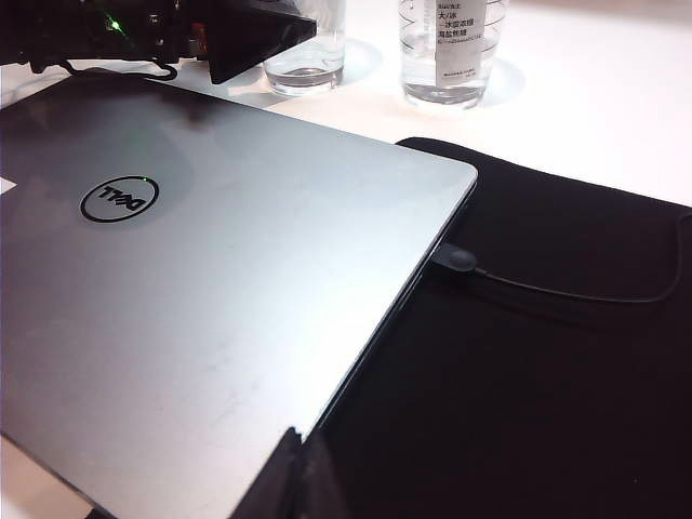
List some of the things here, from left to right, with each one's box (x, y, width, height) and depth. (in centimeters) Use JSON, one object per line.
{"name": "silver Dell laptop", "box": [0, 79, 476, 440], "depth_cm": 22.2}
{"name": "clear plastic cup", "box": [264, 0, 82, 95], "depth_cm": 38.4}
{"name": "black desk mat", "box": [322, 138, 370, 381], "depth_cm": 19.4}
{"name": "clear plastic cup", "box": [399, 0, 110, 107], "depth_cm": 33.2}
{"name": "black USB cable", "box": [430, 213, 262, 92], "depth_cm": 23.5}

